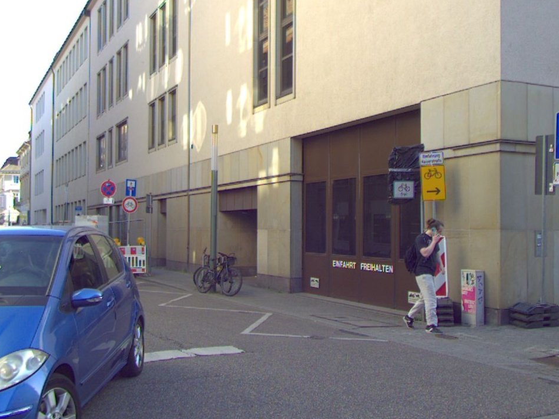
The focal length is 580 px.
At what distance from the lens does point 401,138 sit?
12.9 metres

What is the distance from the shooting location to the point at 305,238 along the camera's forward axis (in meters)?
16.5

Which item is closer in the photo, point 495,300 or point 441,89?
point 495,300

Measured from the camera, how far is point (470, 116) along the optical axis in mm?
10701

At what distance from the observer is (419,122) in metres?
11.6

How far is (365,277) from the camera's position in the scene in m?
13.8

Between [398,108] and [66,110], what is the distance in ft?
127

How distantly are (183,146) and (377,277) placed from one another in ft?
38.4

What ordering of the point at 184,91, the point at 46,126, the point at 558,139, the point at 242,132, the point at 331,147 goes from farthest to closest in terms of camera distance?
the point at 46,126 > the point at 184,91 > the point at 242,132 > the point at 331,147 > the point at 558,139

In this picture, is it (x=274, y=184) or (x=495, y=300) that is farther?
(x=274, y=184)

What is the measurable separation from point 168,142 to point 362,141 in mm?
12265

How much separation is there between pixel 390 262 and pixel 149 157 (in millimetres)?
16135

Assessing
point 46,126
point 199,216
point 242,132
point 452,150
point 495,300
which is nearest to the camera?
point 495,300

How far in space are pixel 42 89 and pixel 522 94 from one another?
182 feet

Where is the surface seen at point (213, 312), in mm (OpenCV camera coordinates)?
(-1229, 1832, 10614)

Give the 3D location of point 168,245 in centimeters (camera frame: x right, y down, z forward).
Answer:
(-468, 148, 2403)

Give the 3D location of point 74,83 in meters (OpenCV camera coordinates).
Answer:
(-15.53, -9.16, 42.43)

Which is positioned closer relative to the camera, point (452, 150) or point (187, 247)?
point (452, 150)

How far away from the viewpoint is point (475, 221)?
10561 millimetres

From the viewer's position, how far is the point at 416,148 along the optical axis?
36.1 ft

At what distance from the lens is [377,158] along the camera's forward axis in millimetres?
13544

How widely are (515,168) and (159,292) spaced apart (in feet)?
26.7

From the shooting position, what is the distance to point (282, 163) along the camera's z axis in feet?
53.1
